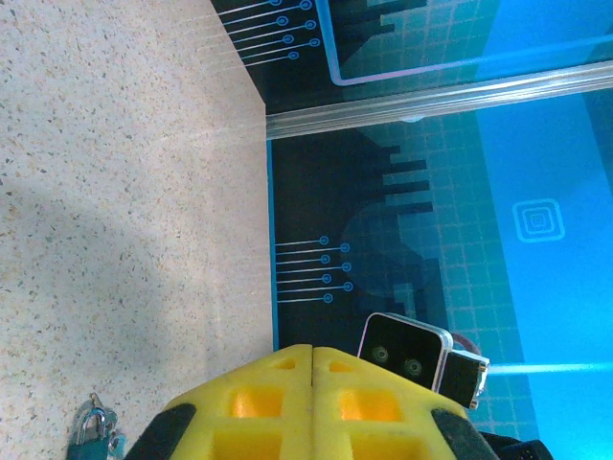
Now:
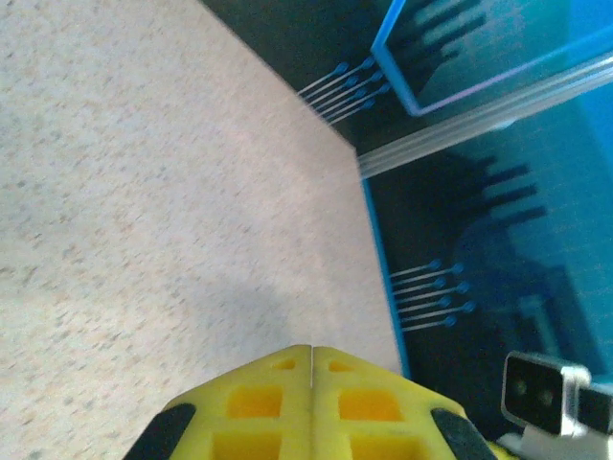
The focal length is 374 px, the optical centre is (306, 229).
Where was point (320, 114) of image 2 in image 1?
[238, 50]
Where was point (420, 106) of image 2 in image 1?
[342, 76]
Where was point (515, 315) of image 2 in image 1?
[388, 300]
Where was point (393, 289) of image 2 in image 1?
[277, 259]
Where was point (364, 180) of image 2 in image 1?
[269, 141]
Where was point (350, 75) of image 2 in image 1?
[281, 13]
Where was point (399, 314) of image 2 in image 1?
[279, 285]
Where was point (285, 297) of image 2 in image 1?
[161, 236]
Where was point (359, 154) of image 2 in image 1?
[269, 113]
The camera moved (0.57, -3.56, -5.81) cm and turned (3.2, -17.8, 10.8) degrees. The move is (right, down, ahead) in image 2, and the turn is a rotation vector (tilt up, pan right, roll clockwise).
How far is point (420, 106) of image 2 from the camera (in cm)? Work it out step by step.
Match in image 1: (342, 76)
Lens distortion: small
With the camera's turn undone = (342, 76) rotated by (-3.2, 17.8, -10.8) degrees = (434, 75)
Parallax in y = 75 − 106 = -31 px
Pixels from centre = 75 − 229 = -154 px
Depth = (focal length × move down − pixels from centre × move ahead) ÷ parallax = (374 × (-3.56) − (-154) × (-5.81)) ÷ (-31) = (-1331.44 − 894.74) ÷ (-31) = -2226.18 ÷ (-31) = 71.8 cm
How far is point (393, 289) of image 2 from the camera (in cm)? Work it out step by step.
Match in image 1: (277, 259)
Lens distortion: small
With the camera's turn undone = (277, 259) rotated by (-3.2, 17.8, -10.8) degrees = (403, 275)
Parallax in y = 275 − 289 = -14 px
Pixels from centre = 275 − 229 = 46 px
Depth = (focal length × move down − pixels from centre × move ahead) ÷ parallax = (374 × (-3.56) − 46 × (-5.81)) ÷ (-14) = (-1331.44 − (-267.26)) ÷ (-14) = -1064.18 ÷ (-14) = 76.0 cm
